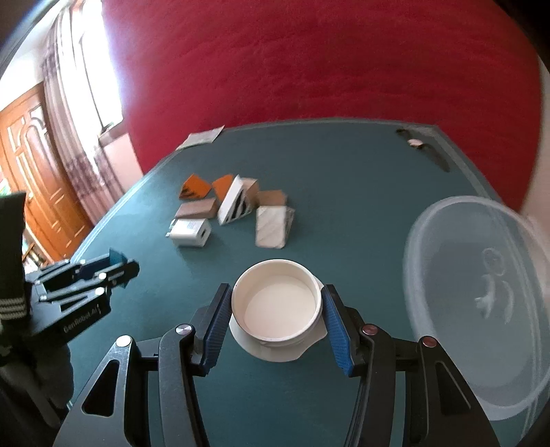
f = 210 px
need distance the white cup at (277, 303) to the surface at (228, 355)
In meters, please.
About 0.07 meters.
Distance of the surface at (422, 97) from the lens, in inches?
15 inches or so.
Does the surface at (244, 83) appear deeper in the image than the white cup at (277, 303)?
Yep
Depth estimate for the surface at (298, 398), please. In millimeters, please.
114 millimeters, roughly.
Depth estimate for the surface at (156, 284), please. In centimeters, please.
The camera is 21 centimeters from the surface at (156, 284).
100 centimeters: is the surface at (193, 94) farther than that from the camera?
Nope
